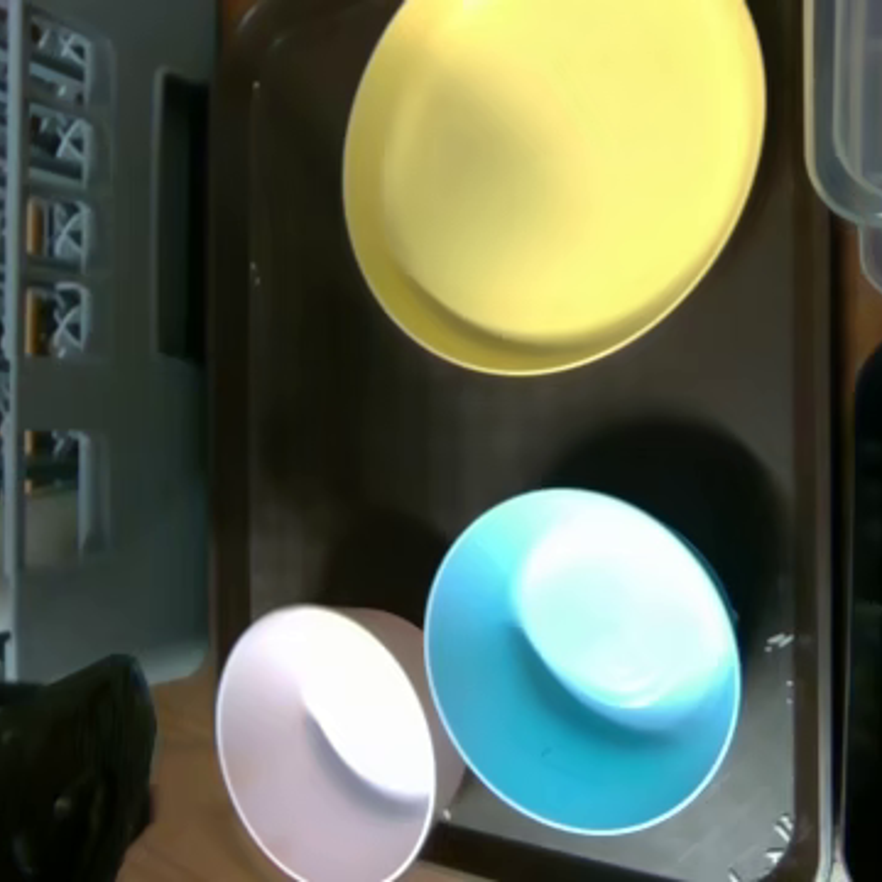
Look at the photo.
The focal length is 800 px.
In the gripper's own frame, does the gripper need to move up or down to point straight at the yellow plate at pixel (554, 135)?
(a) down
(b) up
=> (b)
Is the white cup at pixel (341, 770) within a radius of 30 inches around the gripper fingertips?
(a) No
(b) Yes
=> (b)
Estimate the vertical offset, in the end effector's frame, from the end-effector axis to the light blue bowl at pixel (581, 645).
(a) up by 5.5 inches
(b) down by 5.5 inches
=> (b)
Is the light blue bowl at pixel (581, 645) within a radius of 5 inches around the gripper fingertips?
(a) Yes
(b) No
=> (b)
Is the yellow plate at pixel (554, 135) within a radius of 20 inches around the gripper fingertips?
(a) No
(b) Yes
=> (b)
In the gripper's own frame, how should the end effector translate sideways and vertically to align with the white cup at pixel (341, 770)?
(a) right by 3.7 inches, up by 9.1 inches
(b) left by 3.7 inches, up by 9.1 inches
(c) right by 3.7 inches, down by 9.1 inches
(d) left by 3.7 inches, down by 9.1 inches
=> (d)
